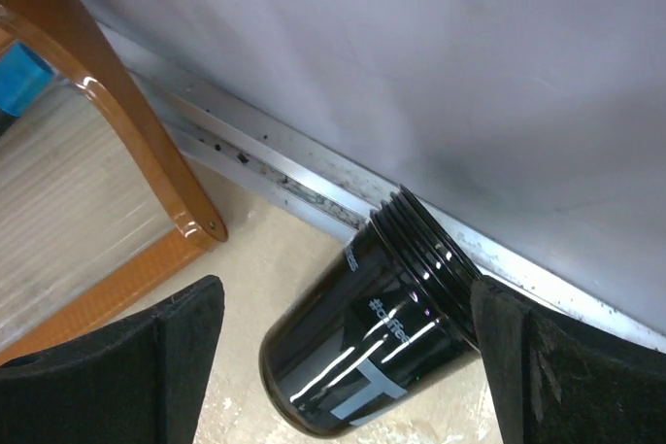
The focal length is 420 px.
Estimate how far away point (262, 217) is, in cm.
25.4
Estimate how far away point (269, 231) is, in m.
0.254
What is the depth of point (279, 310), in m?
0.254
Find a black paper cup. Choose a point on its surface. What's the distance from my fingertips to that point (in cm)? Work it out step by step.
Where the fingertips would meet: pixel (346, 283), depth ≈ 15.0 cm
Black paper cup: pixel (373, 335), depth ≈ 17.1 cm
Ahead = object depth - fingertip depth = 17.1 - 15.0 = 2.1 cm
Right of the fingertips ≈ 1.0 cm
Down from the fingertips ≈ 2.3 cm
Straight-line distance = sqrt(ahead^2 + right^2 + down^2) = sqrt(2.1^2 + 1.0^2 + 2.3^2) = 3.3 cm
